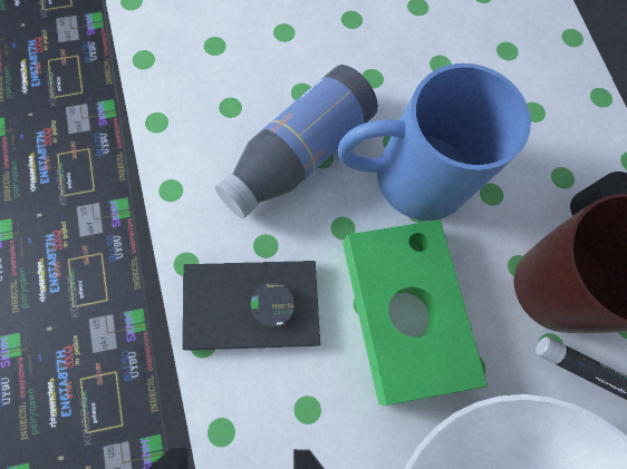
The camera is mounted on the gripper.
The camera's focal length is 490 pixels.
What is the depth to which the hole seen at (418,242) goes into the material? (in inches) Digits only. 0.5
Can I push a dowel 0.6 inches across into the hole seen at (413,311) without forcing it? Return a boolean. true
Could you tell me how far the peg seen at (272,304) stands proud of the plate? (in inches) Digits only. 0.3
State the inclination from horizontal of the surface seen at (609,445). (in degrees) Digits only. 62
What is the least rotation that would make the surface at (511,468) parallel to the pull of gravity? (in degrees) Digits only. 85
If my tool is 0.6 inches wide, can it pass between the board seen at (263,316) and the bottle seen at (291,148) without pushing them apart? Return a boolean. true
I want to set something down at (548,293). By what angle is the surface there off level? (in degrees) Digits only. 85
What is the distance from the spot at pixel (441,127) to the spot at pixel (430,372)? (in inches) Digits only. 7.0
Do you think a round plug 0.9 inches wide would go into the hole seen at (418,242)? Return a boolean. false
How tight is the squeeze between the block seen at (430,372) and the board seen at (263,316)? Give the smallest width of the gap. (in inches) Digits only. 0.9
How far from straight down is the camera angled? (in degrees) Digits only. 19
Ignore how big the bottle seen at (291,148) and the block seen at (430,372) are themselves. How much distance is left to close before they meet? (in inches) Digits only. 1.9
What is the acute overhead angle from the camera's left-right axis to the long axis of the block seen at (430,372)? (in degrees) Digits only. 79
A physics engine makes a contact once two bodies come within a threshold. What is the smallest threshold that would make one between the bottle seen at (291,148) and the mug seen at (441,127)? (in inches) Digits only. 0.3
